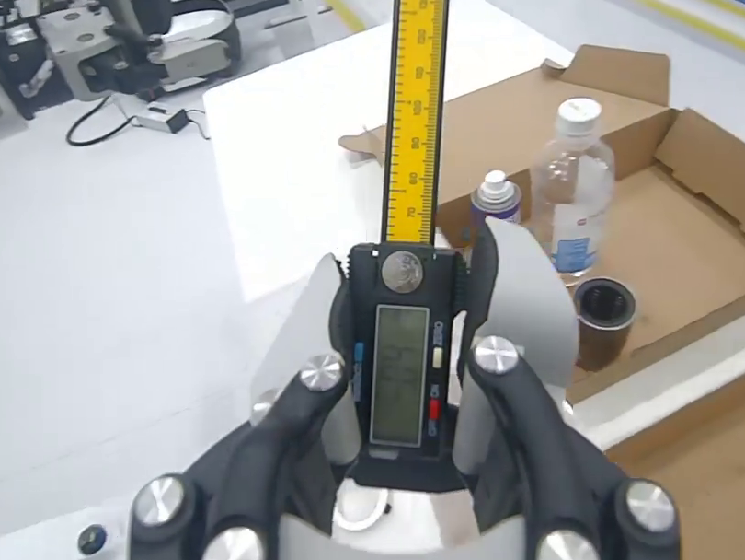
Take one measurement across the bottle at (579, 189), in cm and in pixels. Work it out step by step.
True size ≈ 6.3 cm
Edge pixels: (531, 188), (612, 190)
Apparent size = √((612 - 531)² + (190 - 188)²) = 81 px
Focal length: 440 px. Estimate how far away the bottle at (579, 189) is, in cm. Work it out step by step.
Depth = focal length · true size / apparent size = 440 · 6.3 / 81 = 34.2 cm
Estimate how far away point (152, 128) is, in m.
2.258
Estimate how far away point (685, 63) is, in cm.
207.1
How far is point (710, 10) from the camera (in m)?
2.304
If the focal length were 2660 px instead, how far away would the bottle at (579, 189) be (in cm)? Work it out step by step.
Depth = focal length · true size / apparent size = 2660 · 6.3 / 81 = 206.9 cm
